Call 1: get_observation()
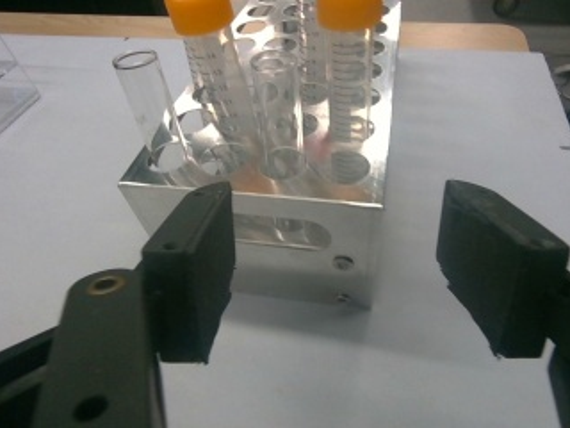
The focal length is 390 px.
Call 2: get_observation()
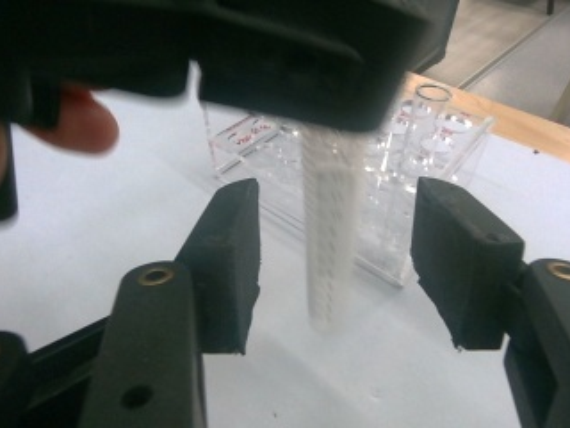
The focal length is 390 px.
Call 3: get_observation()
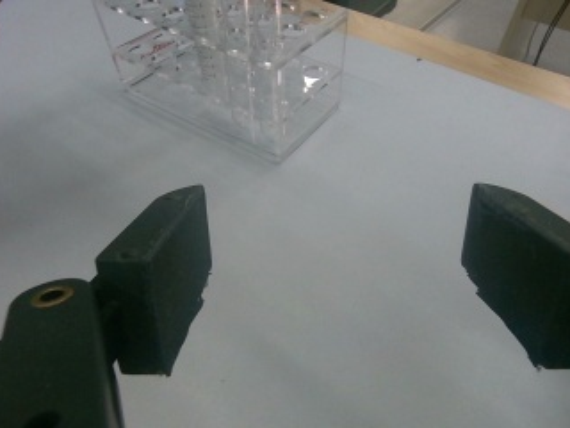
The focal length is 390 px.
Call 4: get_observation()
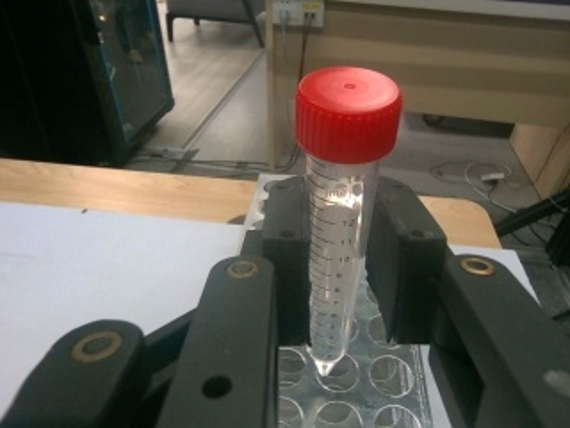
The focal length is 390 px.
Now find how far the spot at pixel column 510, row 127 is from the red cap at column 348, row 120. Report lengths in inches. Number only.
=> 91.9
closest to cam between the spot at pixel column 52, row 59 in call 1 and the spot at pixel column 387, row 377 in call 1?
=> spot at pixel column 387, row 377 in call 1
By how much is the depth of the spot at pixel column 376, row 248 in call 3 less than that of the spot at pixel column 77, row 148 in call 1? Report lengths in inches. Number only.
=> 3.2
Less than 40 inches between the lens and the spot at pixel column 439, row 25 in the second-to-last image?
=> Nope.
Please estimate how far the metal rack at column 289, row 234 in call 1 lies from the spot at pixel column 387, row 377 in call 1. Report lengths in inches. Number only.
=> 3.0
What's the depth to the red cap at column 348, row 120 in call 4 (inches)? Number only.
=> 2.6
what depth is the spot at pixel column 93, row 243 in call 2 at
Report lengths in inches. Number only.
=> 9.5
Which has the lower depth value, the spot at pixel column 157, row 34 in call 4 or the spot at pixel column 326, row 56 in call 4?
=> spot at pixel column 326, row 56 in call 4
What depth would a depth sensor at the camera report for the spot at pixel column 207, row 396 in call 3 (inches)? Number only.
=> 6.6
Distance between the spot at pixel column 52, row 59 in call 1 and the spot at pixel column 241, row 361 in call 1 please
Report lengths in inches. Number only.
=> 14.9
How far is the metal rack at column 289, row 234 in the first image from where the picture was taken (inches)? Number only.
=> 6.2
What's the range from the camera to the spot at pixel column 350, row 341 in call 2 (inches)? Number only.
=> 7.6
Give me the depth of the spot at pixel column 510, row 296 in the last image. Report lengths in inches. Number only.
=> 2.4
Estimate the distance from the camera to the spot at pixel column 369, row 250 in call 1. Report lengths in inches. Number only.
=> 5.9
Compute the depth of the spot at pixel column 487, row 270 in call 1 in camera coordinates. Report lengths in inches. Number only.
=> 3.1
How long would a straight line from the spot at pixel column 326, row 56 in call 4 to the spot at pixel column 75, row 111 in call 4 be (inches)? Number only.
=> 35.2
